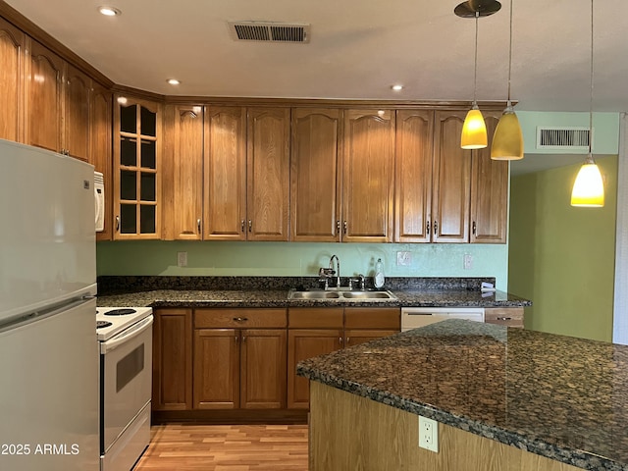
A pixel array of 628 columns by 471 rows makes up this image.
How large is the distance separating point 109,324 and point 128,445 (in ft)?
2.43

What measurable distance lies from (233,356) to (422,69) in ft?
7.66

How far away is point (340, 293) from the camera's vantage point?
11.3 ft

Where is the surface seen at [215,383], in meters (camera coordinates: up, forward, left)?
(-1.07, 3.09, 0.72)

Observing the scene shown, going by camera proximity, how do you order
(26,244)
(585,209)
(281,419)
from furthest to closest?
(585,209), (281,419), (26,244)

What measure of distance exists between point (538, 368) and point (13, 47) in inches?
106

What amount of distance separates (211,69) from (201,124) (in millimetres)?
671

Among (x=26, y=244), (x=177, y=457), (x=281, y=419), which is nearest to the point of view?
(x=26, y=244)

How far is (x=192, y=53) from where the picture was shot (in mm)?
2455

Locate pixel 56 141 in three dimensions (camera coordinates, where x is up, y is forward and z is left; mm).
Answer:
(532, 2410, 1461)

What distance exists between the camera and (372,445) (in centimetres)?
140

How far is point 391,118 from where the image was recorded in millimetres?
3359

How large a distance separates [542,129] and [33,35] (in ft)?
12.0

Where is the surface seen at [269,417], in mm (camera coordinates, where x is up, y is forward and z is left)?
(-1350, 3150, 331)

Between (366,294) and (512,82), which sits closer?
(512,82)

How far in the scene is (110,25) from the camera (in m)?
2.11

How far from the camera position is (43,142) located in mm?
2281

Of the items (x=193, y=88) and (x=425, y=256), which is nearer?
(x=193, y=88)

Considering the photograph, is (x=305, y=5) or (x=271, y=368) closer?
(x=305, y=5)

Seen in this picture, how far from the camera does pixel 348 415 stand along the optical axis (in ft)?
4.76

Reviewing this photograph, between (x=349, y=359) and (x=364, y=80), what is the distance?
6.53 feet

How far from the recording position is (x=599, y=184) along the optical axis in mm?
1591

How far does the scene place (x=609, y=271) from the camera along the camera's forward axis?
382 centimetres
